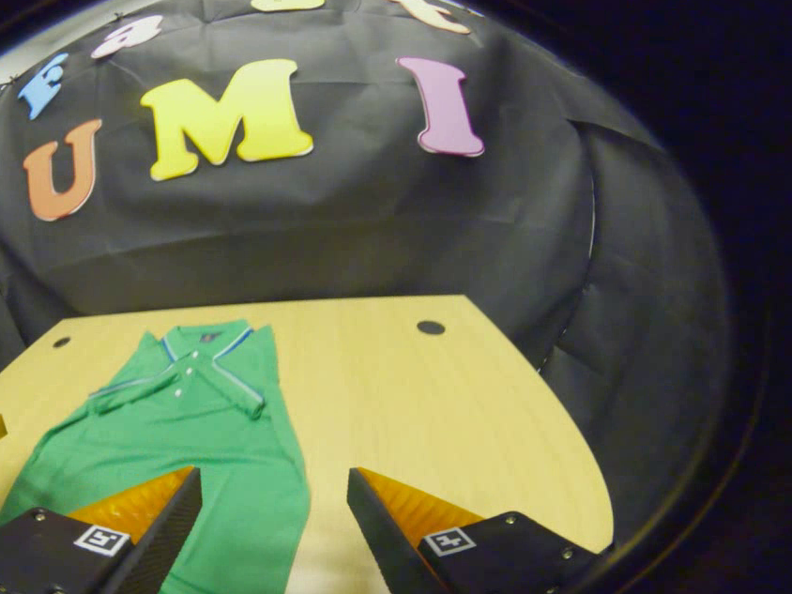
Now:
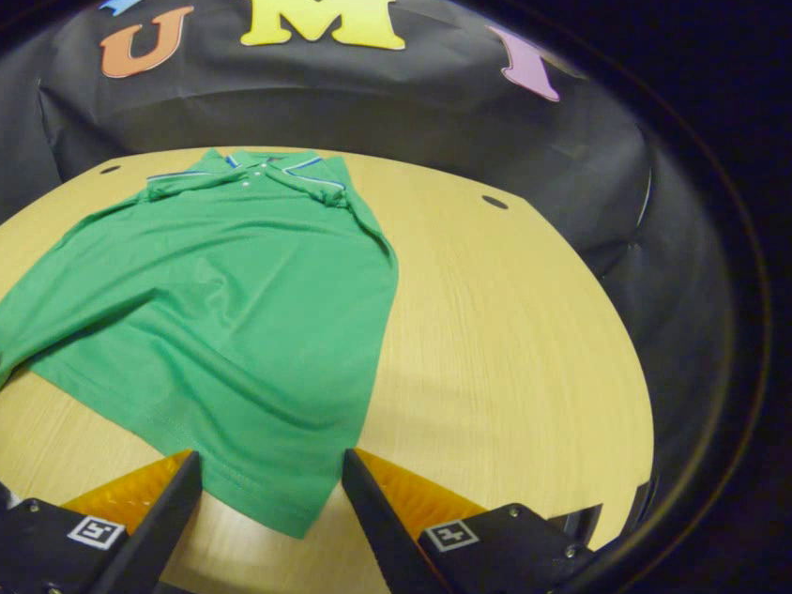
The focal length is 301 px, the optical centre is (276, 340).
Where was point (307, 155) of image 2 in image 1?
[238, 326]
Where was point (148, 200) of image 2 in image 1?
[96, 413]
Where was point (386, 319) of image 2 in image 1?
[301, 553]
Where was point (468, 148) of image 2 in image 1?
[398, 264]
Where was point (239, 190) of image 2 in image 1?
[173, 402]
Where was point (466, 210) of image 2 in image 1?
[397, 355]
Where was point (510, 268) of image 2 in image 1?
[440, 441]
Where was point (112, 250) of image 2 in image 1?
[78, 480]
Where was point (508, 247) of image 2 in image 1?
[443, 404]
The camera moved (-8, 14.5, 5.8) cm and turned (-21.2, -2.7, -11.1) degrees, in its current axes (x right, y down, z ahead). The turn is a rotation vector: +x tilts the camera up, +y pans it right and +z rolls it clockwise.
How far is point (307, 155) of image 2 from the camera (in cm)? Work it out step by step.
In image 1: (238, 326)
Lens distortion: too large to triangulate
Depth by eye ≈ 46.6 cm
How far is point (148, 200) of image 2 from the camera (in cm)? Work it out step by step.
In image 1: (96, 413)
Lens distortion: too large to triangulate
Depth by eye ≈ 35.0 cm
